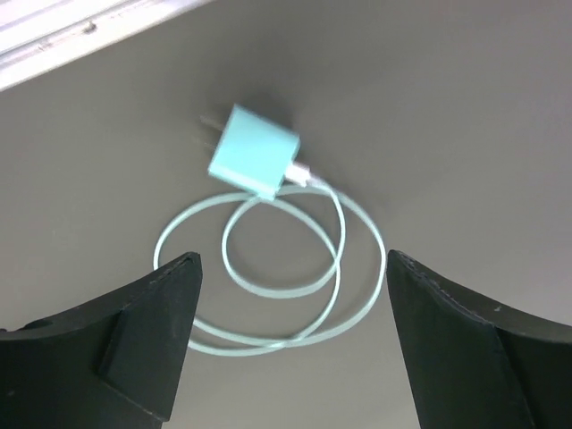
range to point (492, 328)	0.07 metres
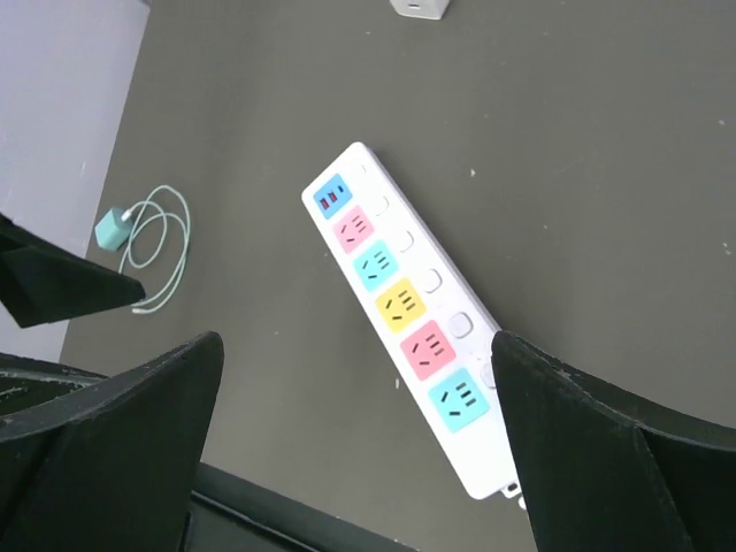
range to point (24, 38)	0.65 metres
